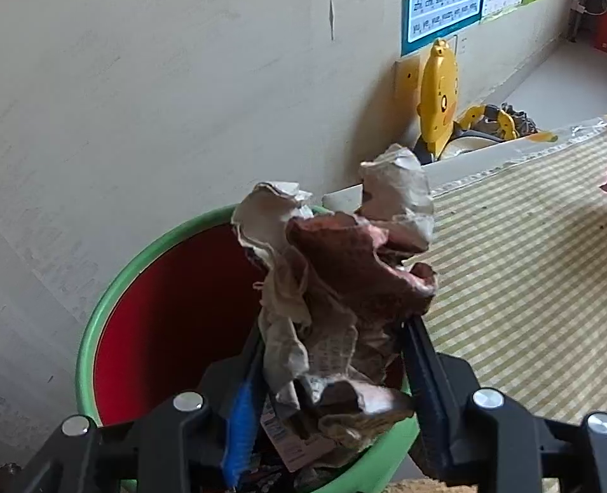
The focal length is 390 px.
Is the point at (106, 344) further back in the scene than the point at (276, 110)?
No.

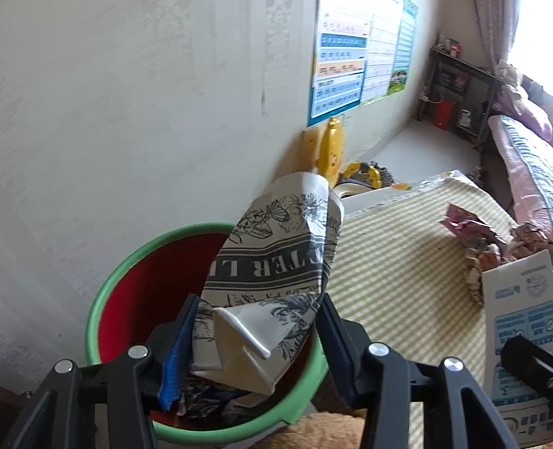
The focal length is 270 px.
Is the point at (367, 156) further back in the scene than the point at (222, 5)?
Yes.

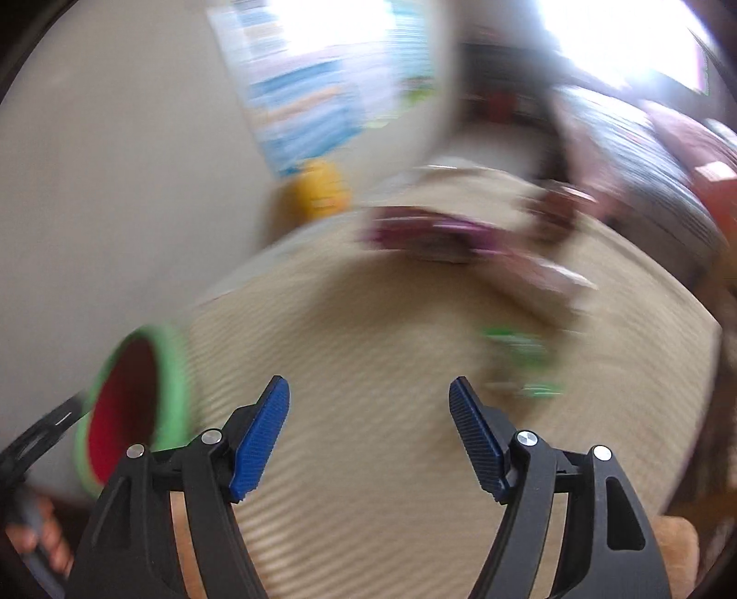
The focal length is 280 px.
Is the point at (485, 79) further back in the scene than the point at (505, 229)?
Yes.

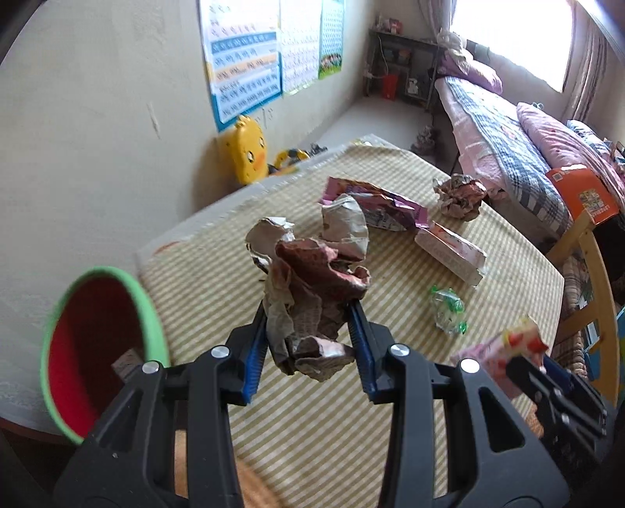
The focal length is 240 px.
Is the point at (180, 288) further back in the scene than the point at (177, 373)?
Yes.

